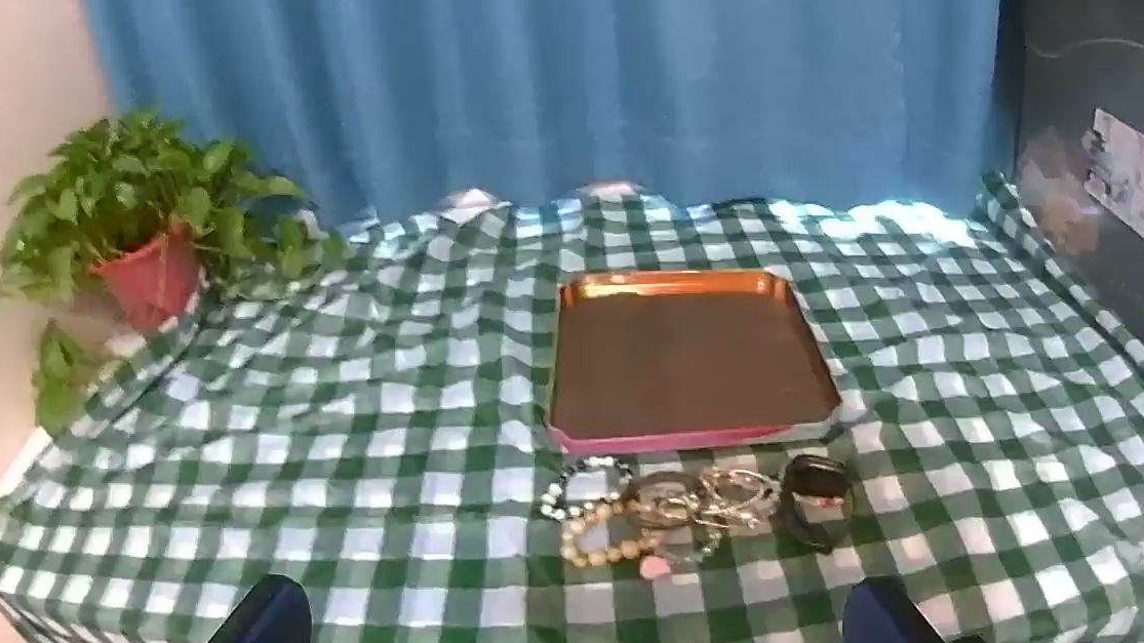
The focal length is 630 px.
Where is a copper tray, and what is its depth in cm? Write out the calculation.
Pixel: (665, 359)
Edge pixels: (555, 363), (822, 358)
Size in the image = √((822 − 555)² + (363 − 358)²) = 267 px
Physical size ≈ 25.8 cm
Depth = focal length × physical size ÷ size in the image = 630 × 25.8 ÷ 267 = 60.9 cm
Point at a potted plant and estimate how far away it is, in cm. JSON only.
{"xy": [135, 206], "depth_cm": 60.0}
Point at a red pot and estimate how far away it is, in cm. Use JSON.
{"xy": [152, 285], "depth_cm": 64.5}
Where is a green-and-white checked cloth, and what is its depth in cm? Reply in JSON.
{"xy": [346, 433], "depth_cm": 55.5}
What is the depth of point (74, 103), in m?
0.626
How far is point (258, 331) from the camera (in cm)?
68.6
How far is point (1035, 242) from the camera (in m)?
0.650
